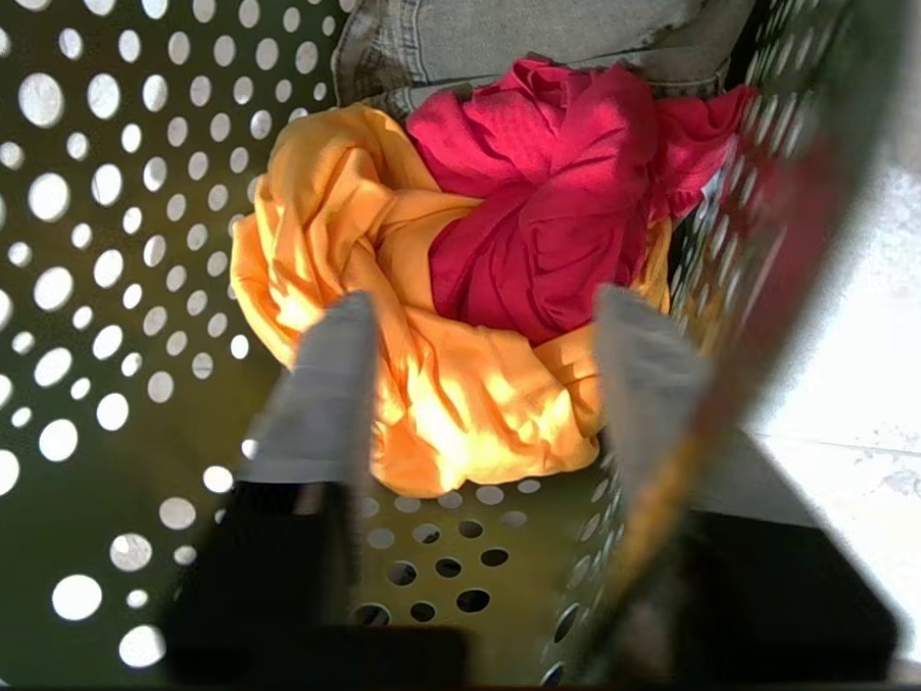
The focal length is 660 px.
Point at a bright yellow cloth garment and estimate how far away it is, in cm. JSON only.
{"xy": [489, 401], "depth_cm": 31.2}
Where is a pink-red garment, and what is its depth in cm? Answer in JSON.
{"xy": [584, 159], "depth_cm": 28.7}
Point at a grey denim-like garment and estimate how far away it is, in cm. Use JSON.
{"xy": [448, 21], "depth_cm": 35.2}
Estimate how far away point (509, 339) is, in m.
0.31
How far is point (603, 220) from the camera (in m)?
0.29
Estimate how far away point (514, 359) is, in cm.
30.6
